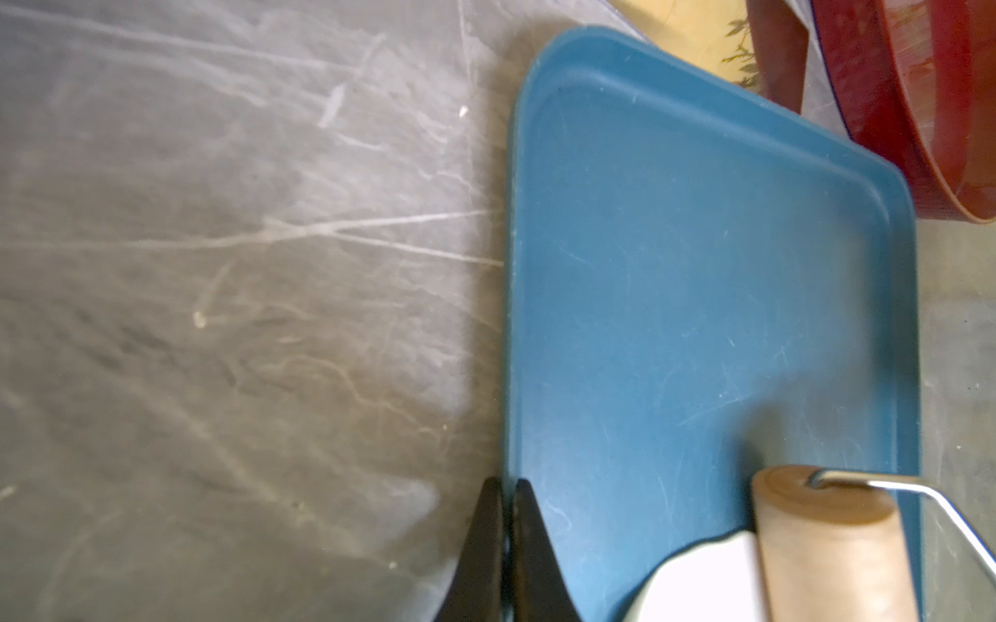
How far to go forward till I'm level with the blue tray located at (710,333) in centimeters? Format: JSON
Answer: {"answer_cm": 5.2}
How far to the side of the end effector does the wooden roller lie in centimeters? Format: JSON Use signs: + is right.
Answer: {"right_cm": 10.9}
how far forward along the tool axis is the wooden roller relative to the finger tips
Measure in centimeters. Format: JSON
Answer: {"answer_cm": 0.6}
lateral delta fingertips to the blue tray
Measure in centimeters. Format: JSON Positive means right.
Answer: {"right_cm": 8.1}
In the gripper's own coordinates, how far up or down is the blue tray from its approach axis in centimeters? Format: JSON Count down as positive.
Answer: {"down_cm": -1.7}
